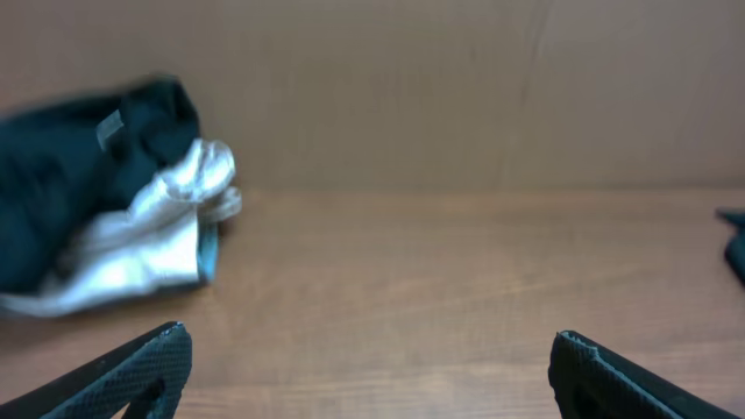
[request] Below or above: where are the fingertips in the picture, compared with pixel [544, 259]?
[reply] The fingertips appear below pixel [544, 259] in the picture.
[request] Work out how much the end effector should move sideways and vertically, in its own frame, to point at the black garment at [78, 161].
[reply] Move 25.4 centimetres left and 3.1 centimetres down.
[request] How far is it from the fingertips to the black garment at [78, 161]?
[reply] Looks like 34.8 centimetres.
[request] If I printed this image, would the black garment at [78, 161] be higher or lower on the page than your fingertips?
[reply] The black garment at [78, 161] is higher in the image.
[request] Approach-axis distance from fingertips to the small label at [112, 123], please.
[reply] 29.1 centimetres from the fingertips.
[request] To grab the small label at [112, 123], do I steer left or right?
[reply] Confirmed: left.
